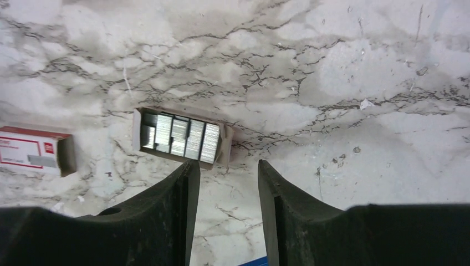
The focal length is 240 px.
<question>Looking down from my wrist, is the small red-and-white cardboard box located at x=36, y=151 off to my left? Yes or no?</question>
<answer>Yes.</answer>
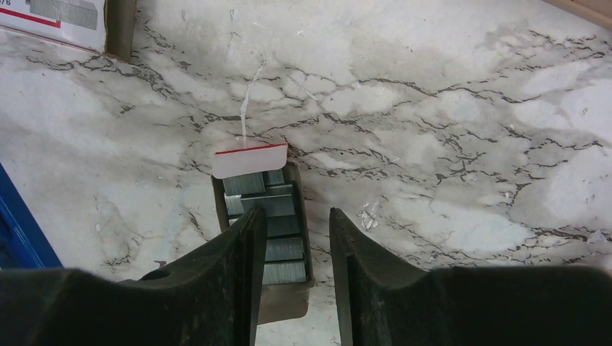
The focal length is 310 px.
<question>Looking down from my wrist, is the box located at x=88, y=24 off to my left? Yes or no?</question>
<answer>Yes.</answer>
